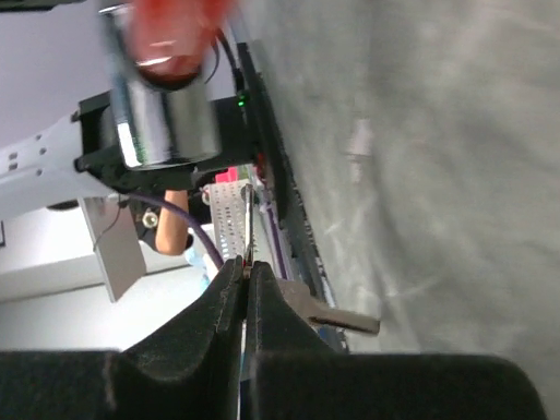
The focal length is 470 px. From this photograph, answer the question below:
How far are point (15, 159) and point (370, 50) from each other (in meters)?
0.377

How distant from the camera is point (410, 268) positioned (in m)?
0.117

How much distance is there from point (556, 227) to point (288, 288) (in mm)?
89

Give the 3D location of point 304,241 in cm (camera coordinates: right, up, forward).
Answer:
(1.5, -2.1, 30.9)

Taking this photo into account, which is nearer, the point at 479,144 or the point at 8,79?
the point at 479,144

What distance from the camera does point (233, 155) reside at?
41.1 centimetres

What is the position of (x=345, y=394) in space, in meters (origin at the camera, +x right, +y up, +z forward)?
(0.004, -0.012, 0.031)

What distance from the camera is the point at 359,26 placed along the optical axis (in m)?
0.118

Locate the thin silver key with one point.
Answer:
(249, 228)

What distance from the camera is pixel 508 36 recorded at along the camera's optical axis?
0.061 meters

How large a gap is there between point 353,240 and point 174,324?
3.86 inches

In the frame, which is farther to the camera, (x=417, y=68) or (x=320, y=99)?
(x=320, y=99)

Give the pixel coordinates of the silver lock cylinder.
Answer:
(162, 114)

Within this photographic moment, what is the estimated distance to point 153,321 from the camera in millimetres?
3282

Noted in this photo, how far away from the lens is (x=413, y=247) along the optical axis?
113mm

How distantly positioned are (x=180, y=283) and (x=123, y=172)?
10.572 ft

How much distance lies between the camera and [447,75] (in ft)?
0.259

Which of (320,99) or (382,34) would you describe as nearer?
(382,34)

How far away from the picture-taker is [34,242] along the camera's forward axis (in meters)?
3.314
